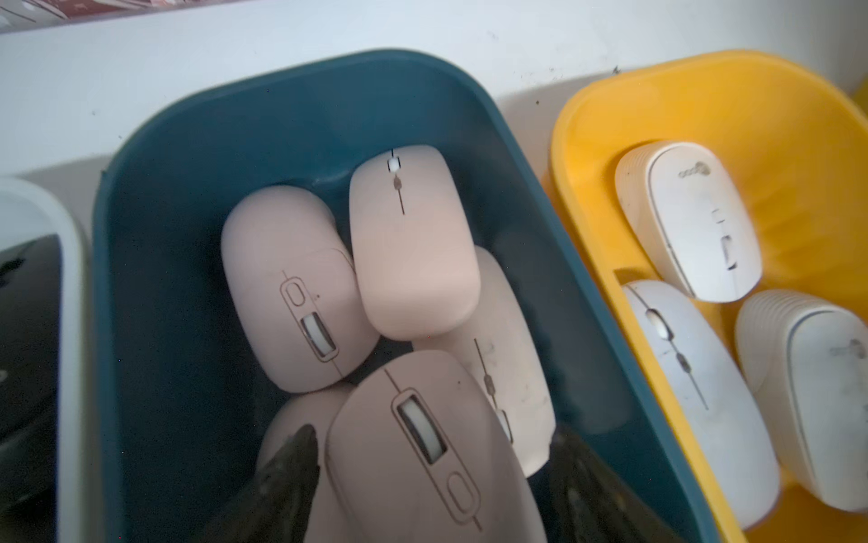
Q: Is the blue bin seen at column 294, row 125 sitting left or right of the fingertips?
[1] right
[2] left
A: [2]
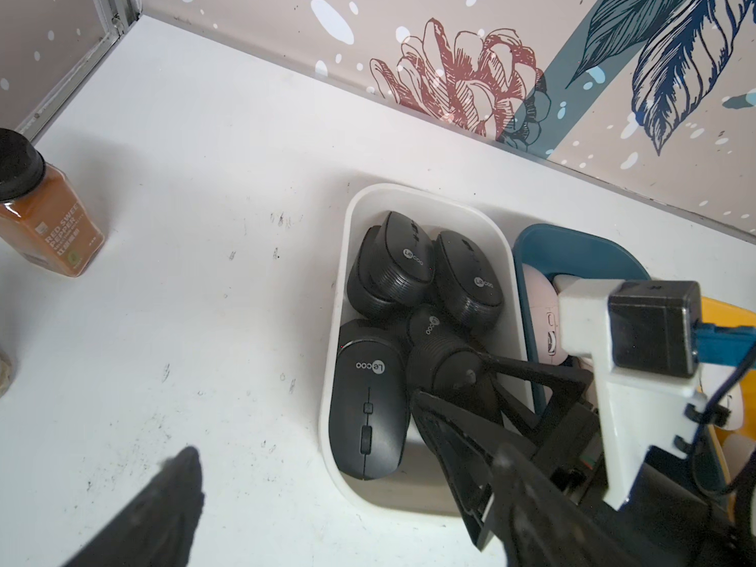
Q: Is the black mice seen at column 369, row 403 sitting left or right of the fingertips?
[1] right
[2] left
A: [1]
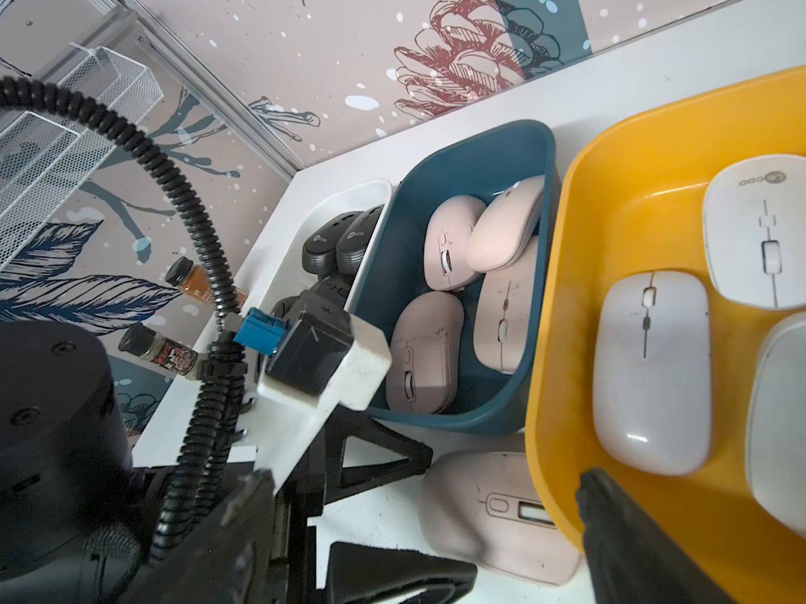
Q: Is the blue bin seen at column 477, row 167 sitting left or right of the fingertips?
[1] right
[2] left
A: [1]
